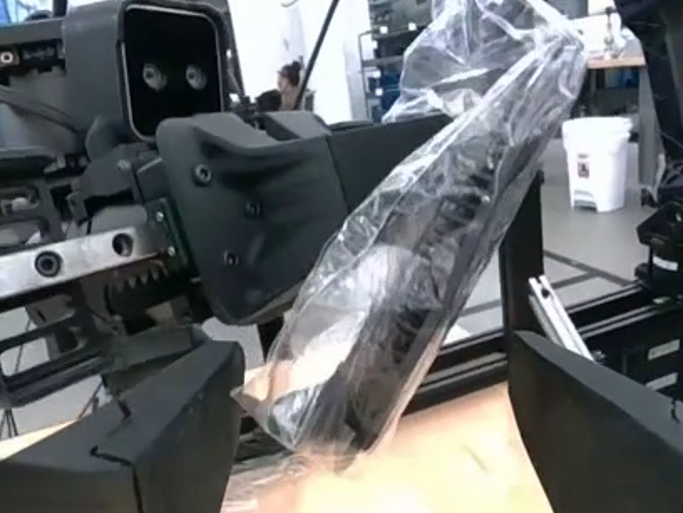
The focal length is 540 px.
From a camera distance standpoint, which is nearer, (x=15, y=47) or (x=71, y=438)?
(x=71, y=438)

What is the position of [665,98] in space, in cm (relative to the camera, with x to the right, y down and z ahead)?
(35.9, -17.6, 60.9)

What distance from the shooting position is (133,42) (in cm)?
18.5

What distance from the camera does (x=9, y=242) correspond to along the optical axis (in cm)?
13.3

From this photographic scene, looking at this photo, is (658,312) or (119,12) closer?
(119,12)

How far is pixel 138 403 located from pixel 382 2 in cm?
565.3

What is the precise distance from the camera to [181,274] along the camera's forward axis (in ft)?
0.524

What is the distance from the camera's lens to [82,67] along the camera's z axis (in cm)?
19.5

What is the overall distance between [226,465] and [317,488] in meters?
0.393

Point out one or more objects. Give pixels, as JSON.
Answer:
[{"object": "packet", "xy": [436, 200]}]

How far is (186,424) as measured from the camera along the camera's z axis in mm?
72

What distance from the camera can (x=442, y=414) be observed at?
527 millimetres

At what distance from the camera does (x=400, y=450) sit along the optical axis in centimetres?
48.6

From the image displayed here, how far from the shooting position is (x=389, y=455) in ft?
1.578

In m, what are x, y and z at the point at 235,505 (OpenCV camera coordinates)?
(-0.088, 0.204, 0.442)

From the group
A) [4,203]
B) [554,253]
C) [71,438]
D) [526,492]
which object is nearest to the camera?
[71,438]

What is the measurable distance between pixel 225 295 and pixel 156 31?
10.5 cm

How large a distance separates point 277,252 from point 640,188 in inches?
170.85
